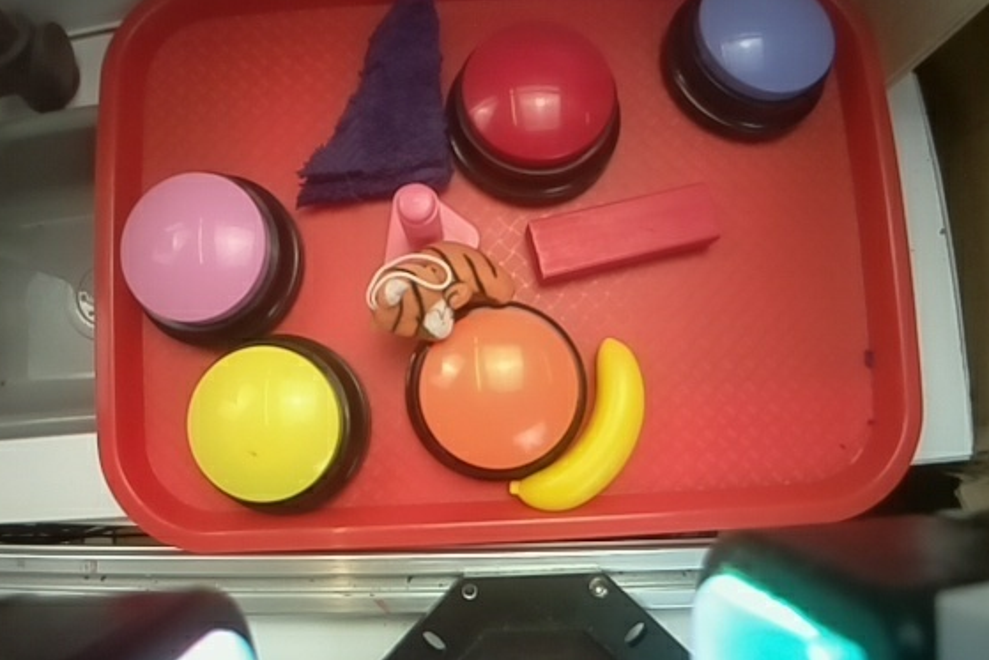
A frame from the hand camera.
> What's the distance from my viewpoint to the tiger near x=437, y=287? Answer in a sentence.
The tiger near x=437, y=287 appears at a camera distance of 23.7 centimeters.
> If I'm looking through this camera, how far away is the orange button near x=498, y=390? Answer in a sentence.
The orange button near x=498, y=390 appears at a camera distance of 25.5 centimeters.
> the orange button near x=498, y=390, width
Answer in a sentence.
Measured across, the orange button near x=498, y=390 comes to 7.9 centimeters.
